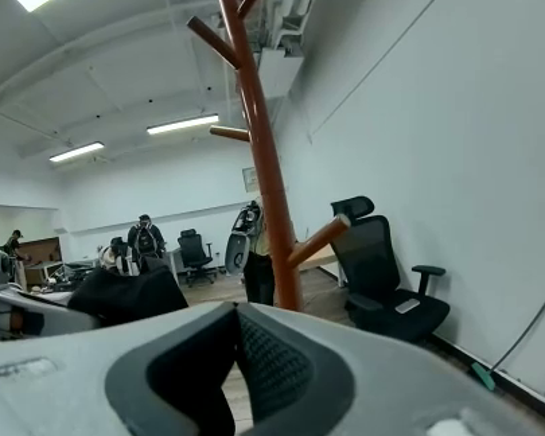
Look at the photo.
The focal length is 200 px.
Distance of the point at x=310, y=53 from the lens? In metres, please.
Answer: 2.11
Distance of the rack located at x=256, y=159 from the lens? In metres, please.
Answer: 0.25
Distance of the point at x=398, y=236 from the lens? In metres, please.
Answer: 1.61
